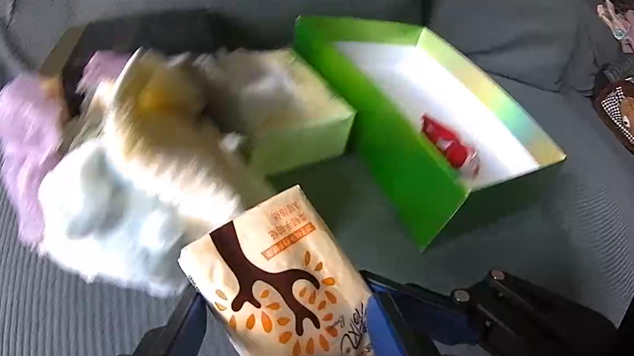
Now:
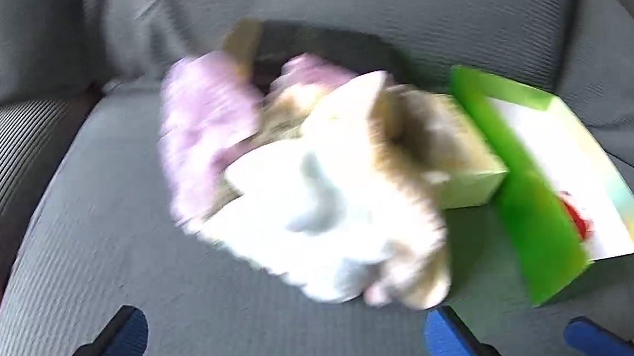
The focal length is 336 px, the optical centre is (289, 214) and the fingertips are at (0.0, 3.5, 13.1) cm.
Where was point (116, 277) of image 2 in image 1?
out of view
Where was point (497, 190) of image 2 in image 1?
[350, 136]
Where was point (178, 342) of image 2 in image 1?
out of view
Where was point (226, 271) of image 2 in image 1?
[73, 286]
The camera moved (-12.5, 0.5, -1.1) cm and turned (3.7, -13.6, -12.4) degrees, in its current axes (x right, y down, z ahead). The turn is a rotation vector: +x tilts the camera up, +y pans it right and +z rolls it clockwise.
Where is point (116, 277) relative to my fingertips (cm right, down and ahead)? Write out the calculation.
Match in image 1: out of view, so can't triangulate
Estimated depth: about 21.7 cm
Right of the camera: about -12.6 cm
Down from the camera: about 4.5 cm
From the fingertips = (right, down, depth) - fingertips = (-12.6, 4.5, 21.7) - (0.0, 3.5, 13.1) = (-12.6, 1.0, 8.6) cm
If I closed now, would that point be between the fingertips? no
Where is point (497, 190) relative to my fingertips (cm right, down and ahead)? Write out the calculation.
Match in image 1: (350, 136)
Lens distortion: too large to triangulate
Estimated depth: about 28.2 cm
Right of the camera: about 20.2 cm
Down from the camera: about -2.3 cm
From the fingertips = (right, down, depth) - fingertips = (20.2, -2.3, 28.2) - (0.0, 3.5, 13.1) = (20.2, -5.8, 15.1) cm
If I closed now, would that point be between the fingertips? no
